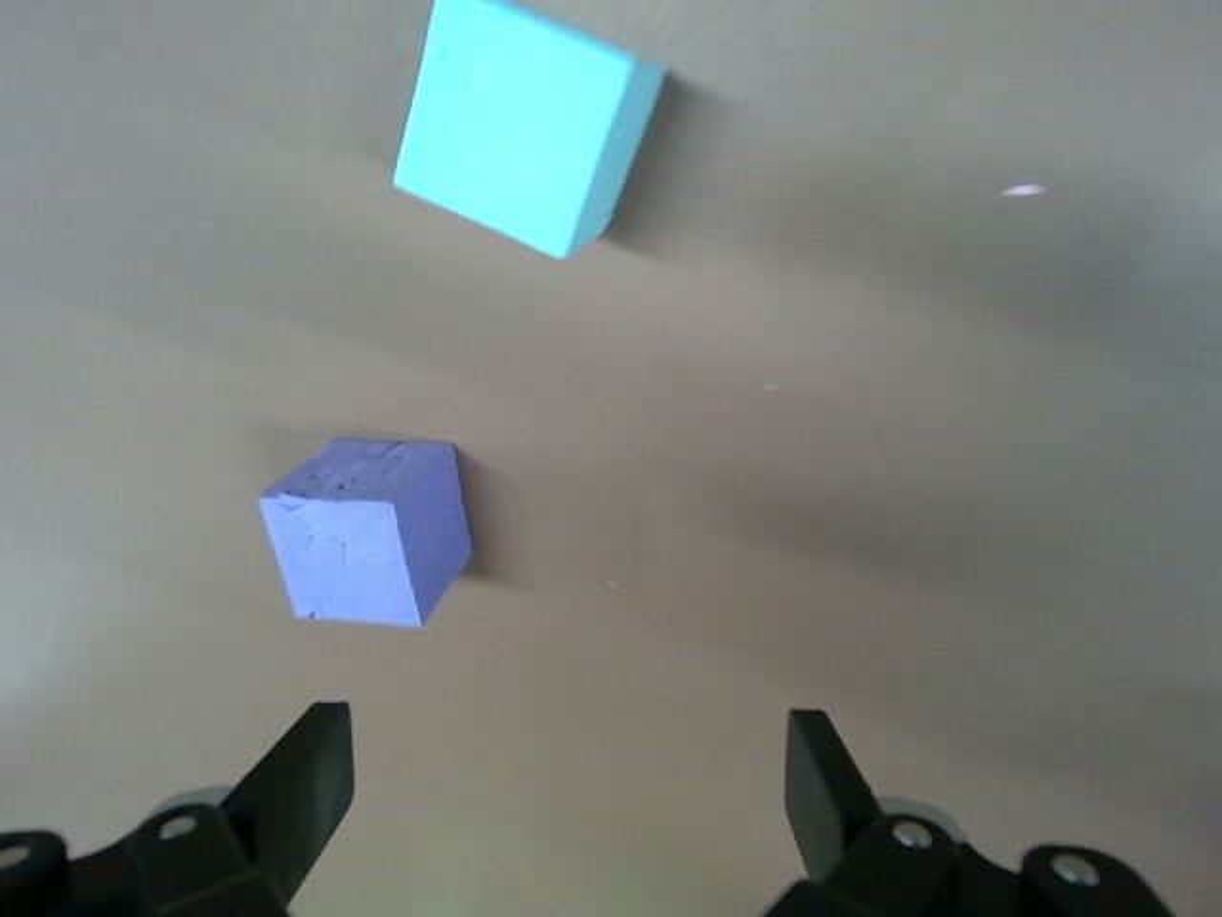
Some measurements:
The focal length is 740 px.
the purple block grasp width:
0.085 m.
